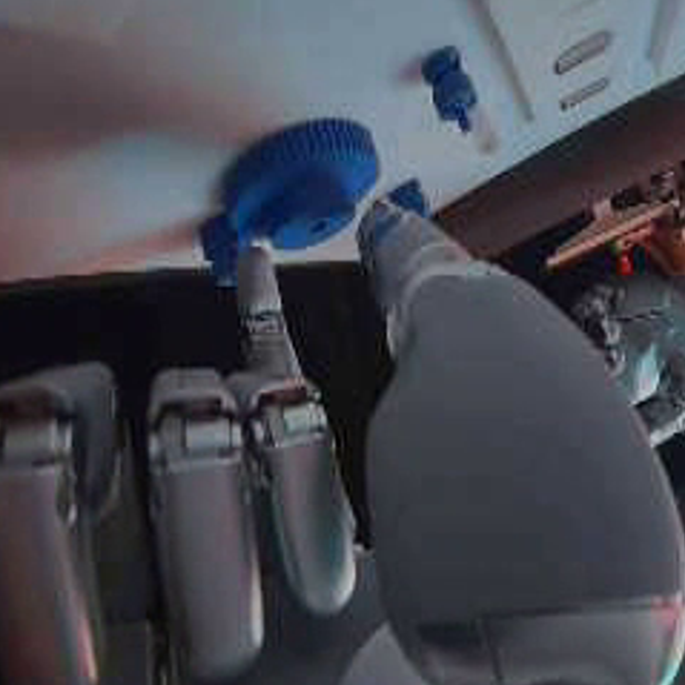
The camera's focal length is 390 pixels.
Please report the distance between the lens and the spot at pixel column 617, row 12. Report lengths in inches. Roughly is fine.
4 inches.
Distance from camera: which is greater, the gear seen at column 299, row 179 or the small blue peg seen at column 451, row 81?
The gear.
Distance of the spot at pixel column 322, row 179 from the lens? Report lengths in inches. Roughly is fine.
5 inches.
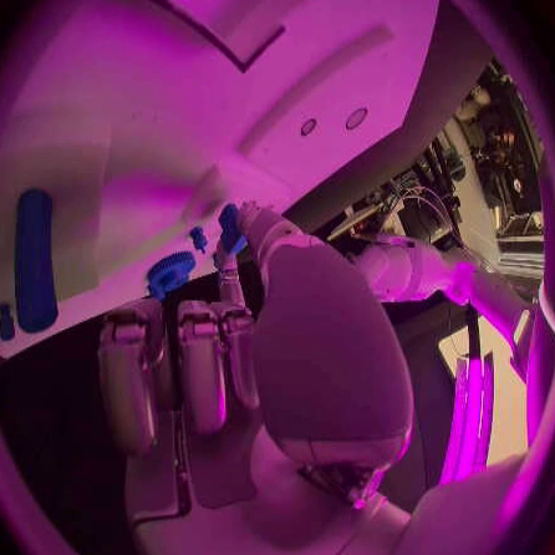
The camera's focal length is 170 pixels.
Please report the distance between the lens and the gear seen at column 171, row 273. Report lengths in inches. Roughly is fine.
7 inches.
Distance from camera: which is greater, the spot at pixel column 174, row 260 or the spot at pixel column 278, row 110?
The spot at pixel column 174, row 260.
Distance of the spot at pixel column 268, row 141 from the lens? Report lengths in inches. Roughly is fine.
4 inches.
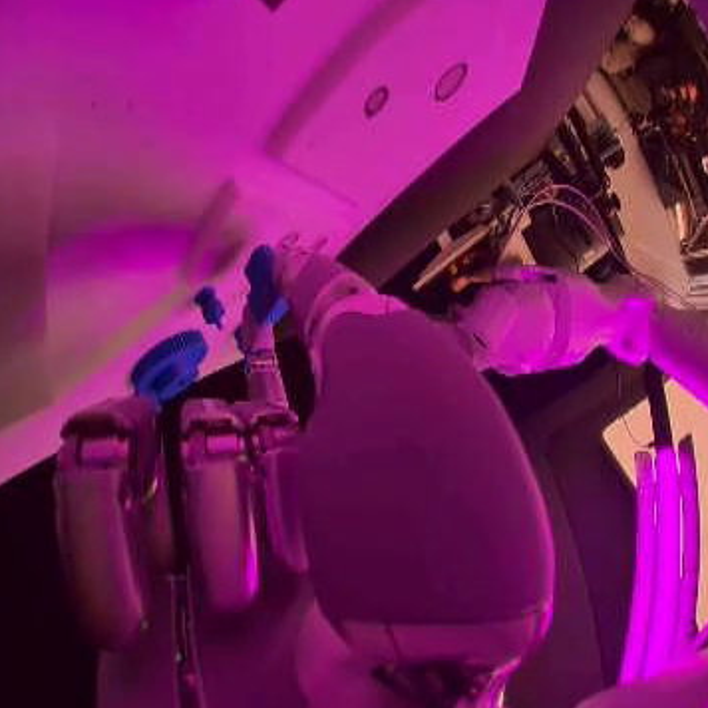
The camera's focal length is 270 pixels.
Please report the distance between the lens and the spot at pixel column 303, row 174. Report lengths in inches. Roughly is fine.
5 inches.
Distance from camera: which is greater, the spot at pixel column 122, row 130 or the spot at pixel column 92, row 261?
The spot at pixel column 92, row 261.
Distance of the spot at pixel column 351, row 114 from the lens? Report lengths in inches. Roughly is fine.
4 inches.
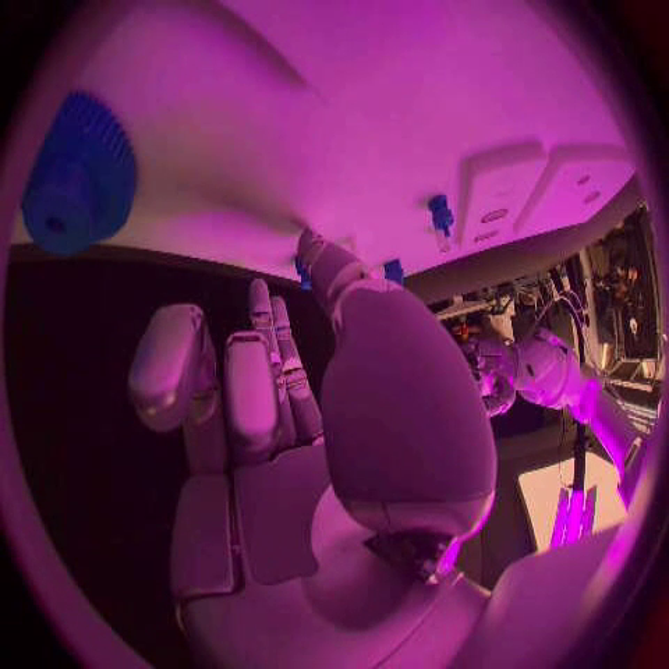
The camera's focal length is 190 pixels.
Please report the distance between the lens and the small blue peg seen at column 441, row 215. Report lengths in inches. Roughly is fine.
4 inches.
Distance from camera: which is greater, the spot at pixel column 397, row 195 or the spot at pixel column 411, row 262?
The spot at pixel column 411, row 262.
Distance of the spot at pixel column 314, row 208 from the lens? Report lengths in inches. Roughly is fine.
4 inches.
